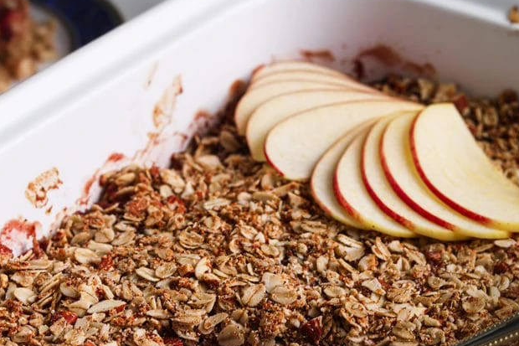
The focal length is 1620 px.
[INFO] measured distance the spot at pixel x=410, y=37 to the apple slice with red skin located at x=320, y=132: 0.069 m
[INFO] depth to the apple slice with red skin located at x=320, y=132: 0.621 m
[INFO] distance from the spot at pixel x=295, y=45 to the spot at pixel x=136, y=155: 0.090 m
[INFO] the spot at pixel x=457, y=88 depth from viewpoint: 0.657 m
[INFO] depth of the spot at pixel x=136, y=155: 0.623 m
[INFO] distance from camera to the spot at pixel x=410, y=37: 0.657 m
